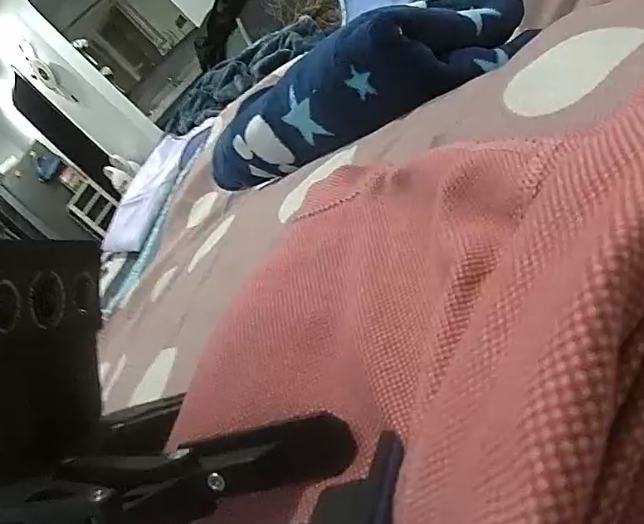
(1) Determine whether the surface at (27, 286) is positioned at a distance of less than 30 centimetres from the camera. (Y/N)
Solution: Y
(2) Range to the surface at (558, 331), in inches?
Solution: Looks like 2.5 inches.
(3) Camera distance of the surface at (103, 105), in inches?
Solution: Its depth is about 119.0 inches.
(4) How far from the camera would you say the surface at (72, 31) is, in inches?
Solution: Roughly 131.7 inches from the viewpoint.
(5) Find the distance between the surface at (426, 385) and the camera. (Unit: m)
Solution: It's 0.110 metres away.
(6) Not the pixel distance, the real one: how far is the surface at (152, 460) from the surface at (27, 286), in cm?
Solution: I'd say 8.6 centimetres.
